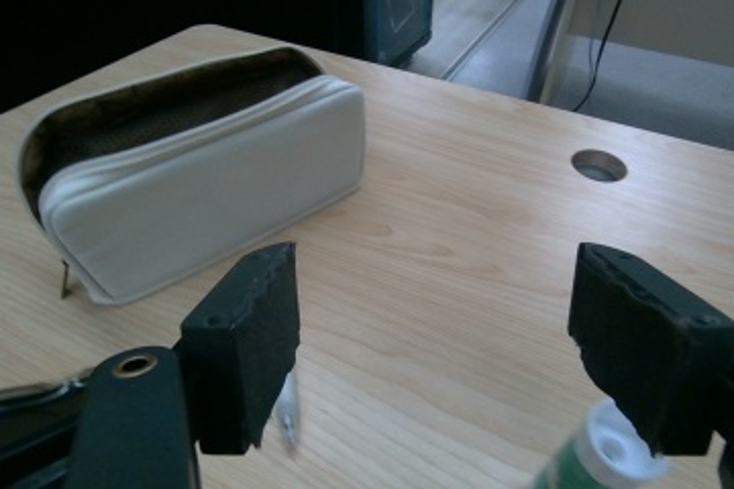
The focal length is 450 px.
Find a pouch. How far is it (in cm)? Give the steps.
Pixel: (178, 164)
Endpoints: (43, 230), (347, 83)
Apparent span = sqrt((347 - 43)^2 + (230 - 83)^2) = 338 px
Real span ≈ 18.9 cm
Distance from the camera = focal length * real span / apparent span = 450 * 18.9 / 338 = 25.2 cm
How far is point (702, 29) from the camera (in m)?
1.285
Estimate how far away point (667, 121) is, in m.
1.706
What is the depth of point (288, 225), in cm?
33.9
